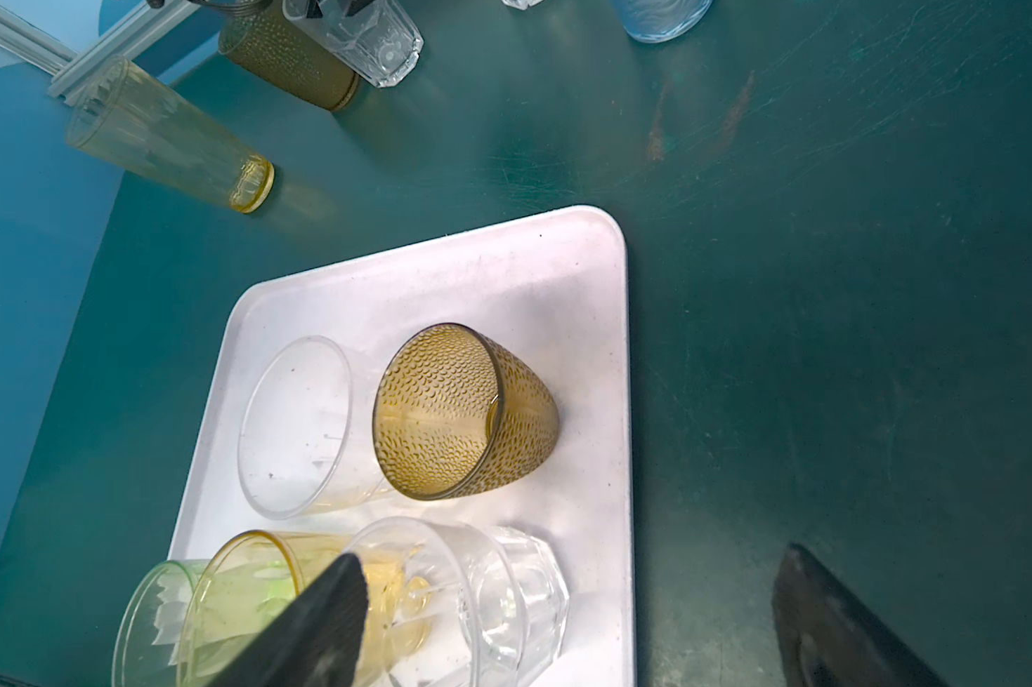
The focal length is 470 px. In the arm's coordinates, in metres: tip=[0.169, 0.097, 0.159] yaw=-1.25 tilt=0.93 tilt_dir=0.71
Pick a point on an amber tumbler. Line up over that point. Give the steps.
Amber tumbler: at (464, 411)
Where the gripper would land: (702, 531)
Error right in the picture ≈ -0.124 m
Error up in the picture ≈ 0.059 m
Picture right, in the arm's axes = (cos(yaw), sin(yaw)) = (cos(-1.25), sin(-1.25)) = (0.315, -0.949)
Picture up, in the arm's axes = (-sin(yaw), cos(yaw)) = (0.949, 0.315)
Move = error right · picture right + error up · picture up = -0.124 · (0.315, -0.949) + 0.059 · (0.949, 0.315) = (0.017, 0.136) m
New position = tip + move = (0.169, 0.097) + (0.017, 0.136) = (0.186, 0.233) m
Distance to move = √(0.017² + 0.136²) = 0.137 m
Lined up before the move (within 0.02 m)? 0.137 ≥ 0.02, so no
